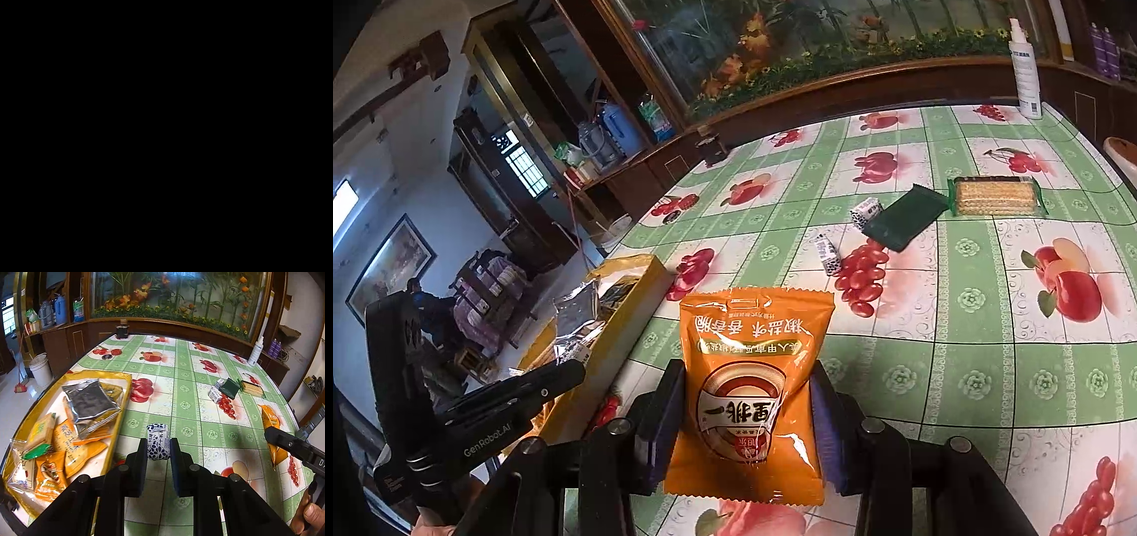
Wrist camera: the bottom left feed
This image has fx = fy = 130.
3D dist the dark jar at pixel (122, 330) to the yellow tray at pixel (123, 403)	481 millimeters
the silver foil pack at pixel (92, 403) depth from viewpoint	172 millimeters
the yellow tray at pixel (123, 403) range from camera	211 millimeters
which farther the small blue-and-white wrapped candy at pixel (157, 441) or the dark jar at pixel (122, 330)	the dark jar
